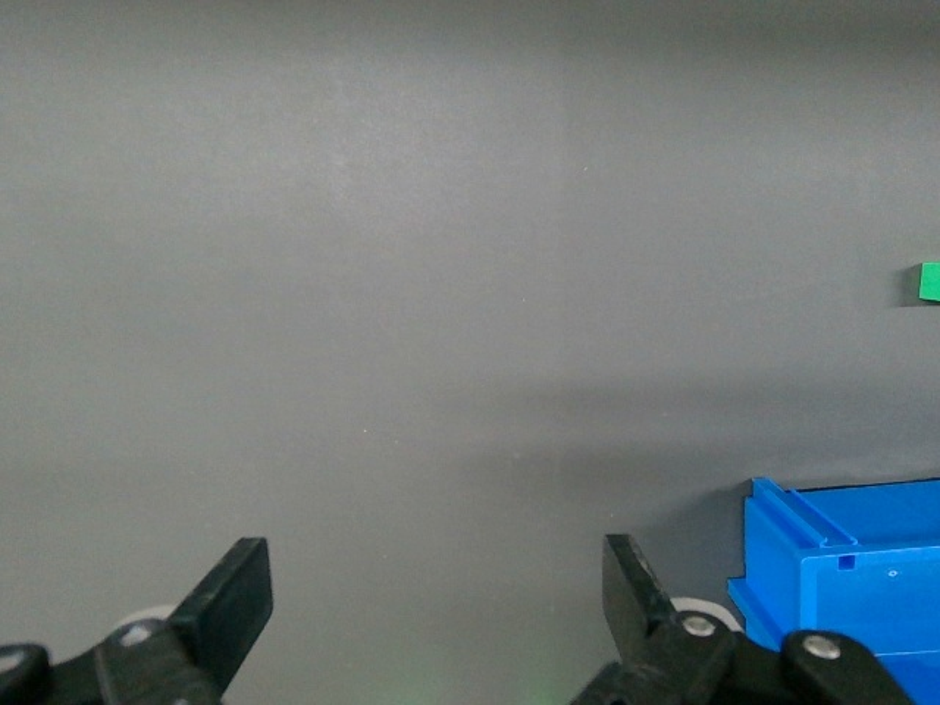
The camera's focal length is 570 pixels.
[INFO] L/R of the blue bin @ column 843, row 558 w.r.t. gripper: Right.
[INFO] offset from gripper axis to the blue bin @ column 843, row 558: 30.5 cm right, 12.3 cm down.
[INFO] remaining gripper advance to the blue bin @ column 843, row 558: 27.8 cm.
